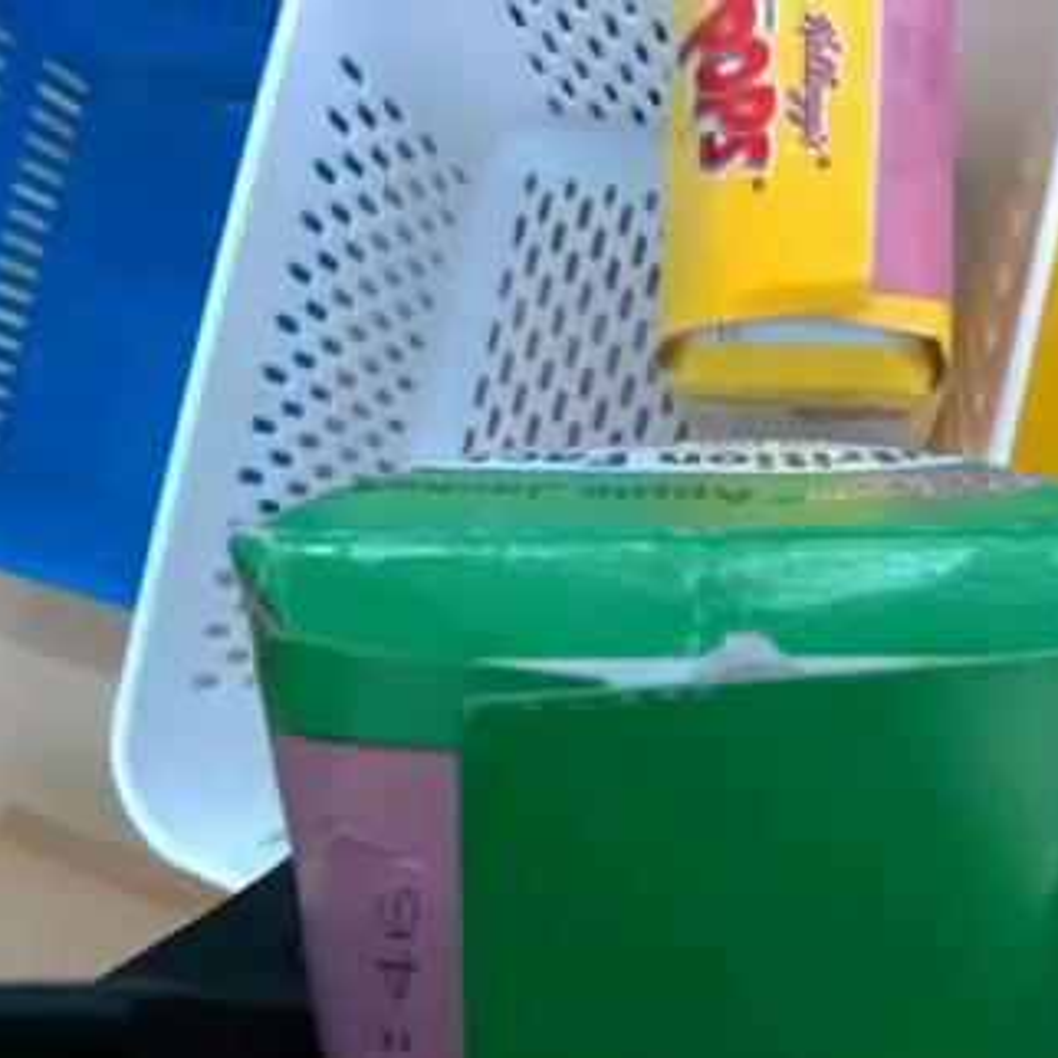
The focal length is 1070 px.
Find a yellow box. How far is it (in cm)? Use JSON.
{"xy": [813, 93], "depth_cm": 13.3}
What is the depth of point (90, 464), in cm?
30.7
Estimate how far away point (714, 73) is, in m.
0.14
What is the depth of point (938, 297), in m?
0.13
